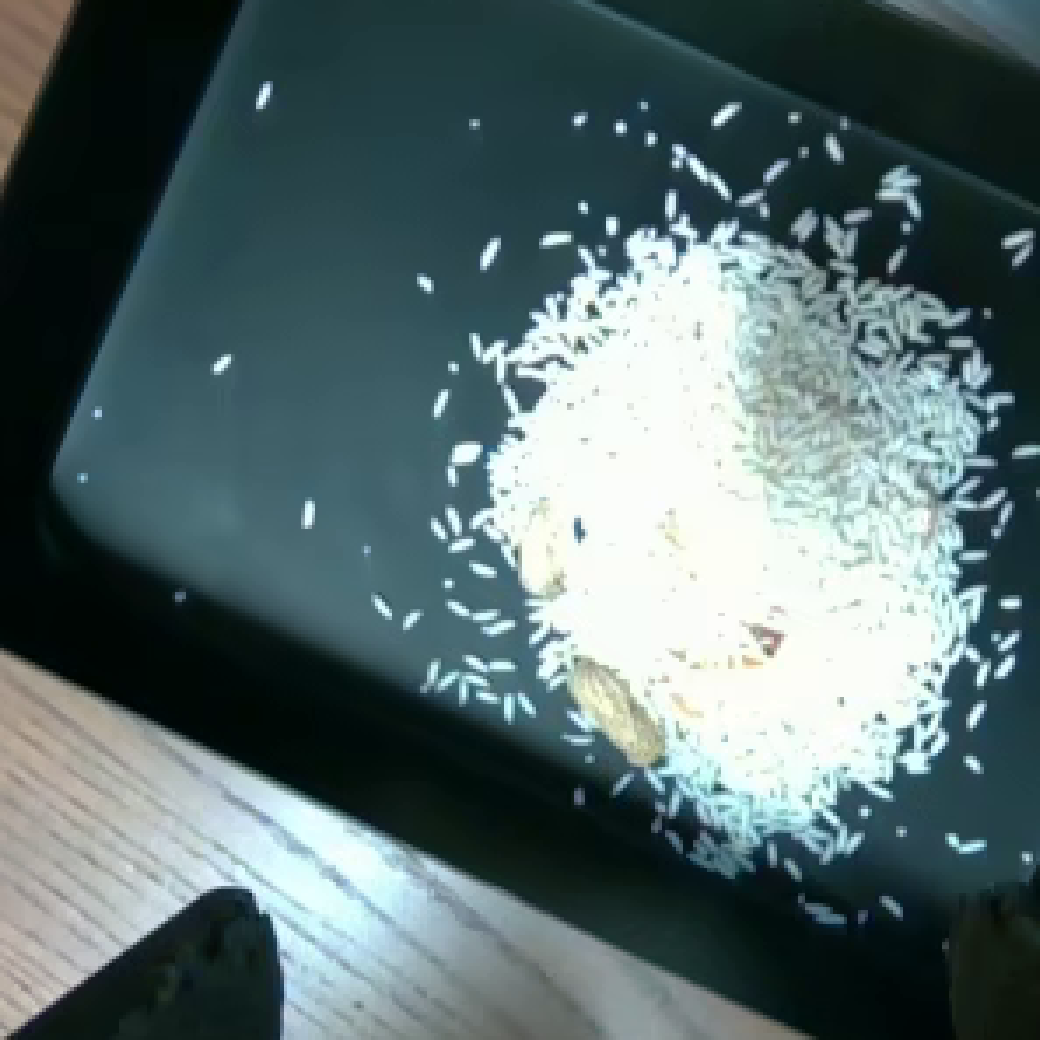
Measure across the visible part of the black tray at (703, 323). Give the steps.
Actual size: about 18.8 cm
Edge pixels: (448, 858), (857, 2)
Size in the image = sqrt((857 - 448)^2 + (858 - 2)^2) = 949 px
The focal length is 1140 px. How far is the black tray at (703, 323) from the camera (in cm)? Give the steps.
Distance from the camera = focal length * actual size / size in the image = 1140 * 18.8 / 949 = 22.6 cm
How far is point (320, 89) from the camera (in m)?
0.26
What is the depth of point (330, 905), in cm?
27.6
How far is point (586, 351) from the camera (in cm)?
25.6
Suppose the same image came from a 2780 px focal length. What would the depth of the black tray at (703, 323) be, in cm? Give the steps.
Distance from the camera = focal length * actual size / size in the image = 2780 * 18.8 / 949 = 55.1 cm
